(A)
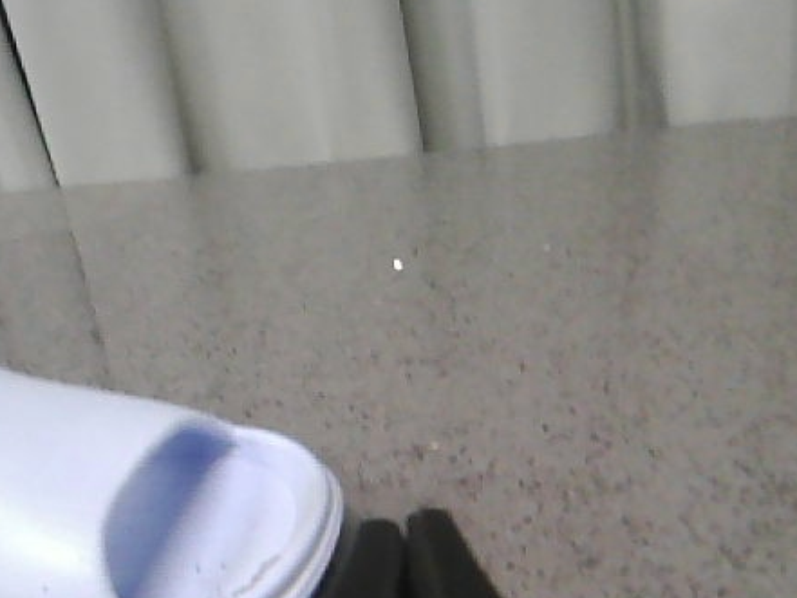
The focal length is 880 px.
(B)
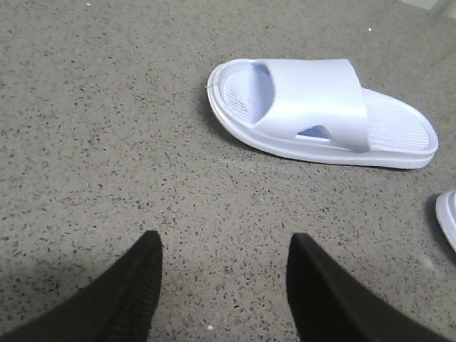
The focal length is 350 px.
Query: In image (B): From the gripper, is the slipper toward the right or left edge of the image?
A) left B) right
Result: B
